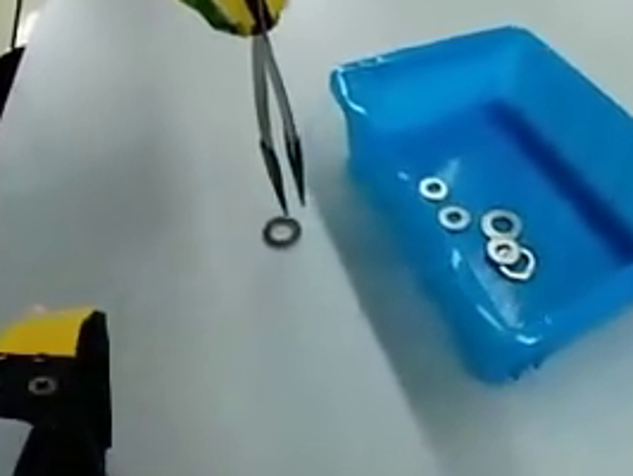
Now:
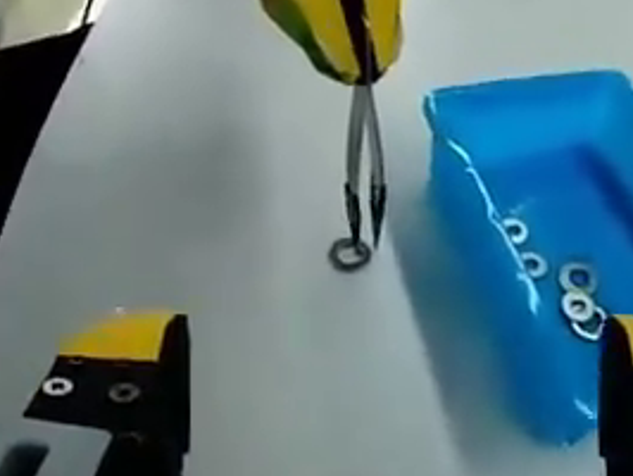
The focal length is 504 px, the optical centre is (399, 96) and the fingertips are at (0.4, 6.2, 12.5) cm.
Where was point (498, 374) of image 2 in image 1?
[436, 326]
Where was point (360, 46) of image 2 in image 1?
out of view
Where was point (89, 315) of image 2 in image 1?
[12, 315]
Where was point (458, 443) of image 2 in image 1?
[402, 397]
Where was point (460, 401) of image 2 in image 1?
[401, 357]
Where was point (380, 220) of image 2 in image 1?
[301, 177]
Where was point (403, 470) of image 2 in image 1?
[355, 427]
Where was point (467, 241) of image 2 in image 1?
[390, 203]
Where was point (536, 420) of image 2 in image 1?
[476, 362]
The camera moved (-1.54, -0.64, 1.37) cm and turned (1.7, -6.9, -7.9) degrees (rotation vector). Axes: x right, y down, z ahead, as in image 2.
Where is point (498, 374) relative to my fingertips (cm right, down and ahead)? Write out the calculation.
In image 1: (436, 326)
Lens distortion: too large to triangulate
Depth by eye: about 17.7 cm
Right of the camera: about 4.0 cm
Down from the camera: about 11.2 cm
From the fingertips = (right, down, depth) - fingertips = (4.0, 11.2, 17.7) - (0.4, 6.2, 12.5) = (3.6, 5.0, 5.2) cm
Between the fingers? no
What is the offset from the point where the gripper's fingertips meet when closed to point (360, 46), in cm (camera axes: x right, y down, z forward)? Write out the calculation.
In image 1: out of view, so can't triangulate
Depth by eye: about 16.0 cm
Right of the camera = (x - centre x) * depth / focal length = (360 - 399) * 16.0 / 504 = -1.2 cm
Down from the camera = (y - centre y) * depth / focal length = (46 - 96) * 16.0 / 504 = -1.6 cm
From the fingertips = (right, down, depth) - fingertips = (-1.2, -1.6, 16.0) - (0.4, 6.2, 12.5) = (-1.6, -7.8, 3.5) cm
Between the fingers? no
